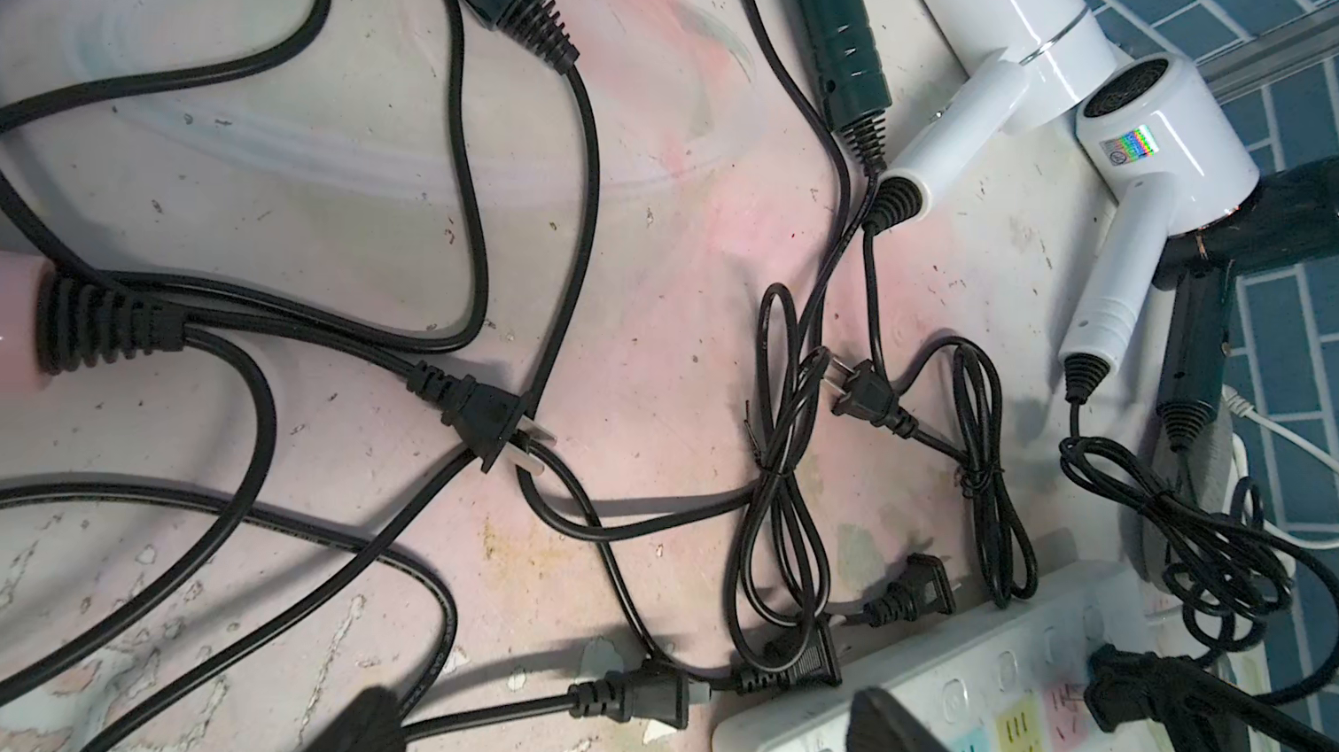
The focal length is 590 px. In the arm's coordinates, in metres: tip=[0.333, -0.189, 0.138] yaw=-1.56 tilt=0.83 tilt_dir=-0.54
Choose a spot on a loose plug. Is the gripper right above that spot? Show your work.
Loose plug: at (639, 696)
Where the gripper would land: (449, 589)
Error right in the picture ≈ 0.062 m
Error up in the picture ≈ -0.036 m
Picture right, in the arm's axes = (cos(yaw), sin(yaw)) = (cos(-1.56), sin(-1.56)) = (0.011, -1.000)
Picture up, in the arm's axes = (-sin(yaw), cos(yaw)) = (1.000, 0.011)
Move = error right · picture right + error up · picture up = 0.062 · (0.011, -1.000) + (-0.036) · (1.000, 0.011) = (-0.035, -0.062) m
Target = tip + move = (0.333, -0.189) + (-0.035, -0.062) = (0.298, -0.251) m
Distance to move = √((-0.035)² + (-0.062)²) = 0.071 m
Lined up (within 0.02 m)? 0.071 ≥ 0.02, so no
